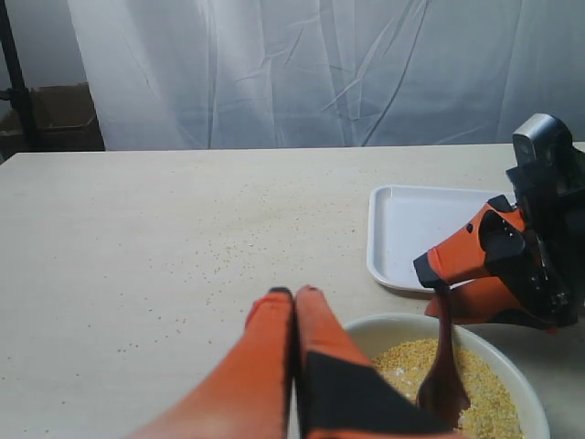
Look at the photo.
Estimate how far the spot at pixel (205, 275) lies from the spot at pixel (557, 274) in the physical scene. Reply in plain English.
=> I'd say 0.300 m.
What is the distance between the camera and the spot at pixel (143, 156)? Reply in plain English.
=> The depth is 0.712 m.
Not the pixel distance, the real one: how far is the spot at pixel (143, 156) from the spot at pixel (336, 156)? Reply in plain English.
=> 0.303 m or so.
With the spot at pixel (336, 156) as zero, what's the depth of the spot at pixel (236, 122)? Reply in plain English.
=> Depth difference is 0.126 m.
What is the distance between the camera and the spot at pixel (557, 274)? Reply in plain English.
=> The depth is 0.270 m.
between the spot at pixel (205, 275) and the spot at pixel (228, 384) which is further from camera
Reply in plain English.
=> The spot at pixel (205, 275) is further.
How far from the camera would you say the spot at pixel (387, 308) is? Reply in plain English.
=> 0.395 m.
Kindly provide the distance between the spot at pixel (236, 122) and the spot at pixel (228, 384). Reply in plain English.
=> approx 0.759 m
